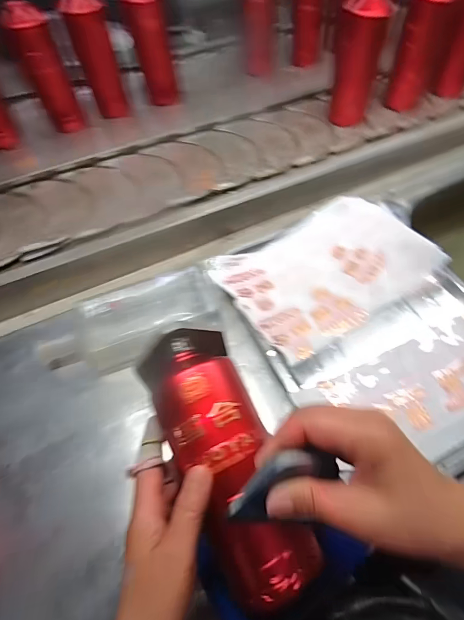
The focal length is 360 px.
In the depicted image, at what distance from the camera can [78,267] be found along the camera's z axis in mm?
546

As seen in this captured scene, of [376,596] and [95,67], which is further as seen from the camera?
[95,67]

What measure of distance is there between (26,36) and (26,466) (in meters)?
0.671

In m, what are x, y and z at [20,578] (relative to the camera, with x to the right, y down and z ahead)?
(-0.199, 0.253, 0.352)

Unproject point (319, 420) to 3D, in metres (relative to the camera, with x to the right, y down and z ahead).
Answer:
(0.054, 0.067, 0.217)

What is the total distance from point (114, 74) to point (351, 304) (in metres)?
0.628

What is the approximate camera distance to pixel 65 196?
2.062 ft

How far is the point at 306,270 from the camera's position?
527mm

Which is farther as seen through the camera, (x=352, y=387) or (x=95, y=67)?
(x=95, y=67)

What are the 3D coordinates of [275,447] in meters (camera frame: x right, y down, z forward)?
(0.027, 0.085, 0.224)

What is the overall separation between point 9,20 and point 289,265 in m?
0.601

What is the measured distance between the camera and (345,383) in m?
0.424

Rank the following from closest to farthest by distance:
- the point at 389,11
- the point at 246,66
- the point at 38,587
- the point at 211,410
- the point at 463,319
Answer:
the point at 211,410
the point at 38,587
the point at 463,319
the point at 389,11
the point at 246,66

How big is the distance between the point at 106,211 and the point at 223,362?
1.280ft

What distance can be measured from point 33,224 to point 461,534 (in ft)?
2.149

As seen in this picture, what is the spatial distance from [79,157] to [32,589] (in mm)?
645

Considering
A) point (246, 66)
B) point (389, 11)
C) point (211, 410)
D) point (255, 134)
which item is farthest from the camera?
point (246, 66)

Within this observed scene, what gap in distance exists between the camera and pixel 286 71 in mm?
768

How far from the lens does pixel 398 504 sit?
199 mm

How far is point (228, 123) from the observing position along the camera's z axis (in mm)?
699

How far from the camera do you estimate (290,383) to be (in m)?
0.413

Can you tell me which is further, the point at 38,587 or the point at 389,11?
the point at 389,11

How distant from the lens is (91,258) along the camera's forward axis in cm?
54.3
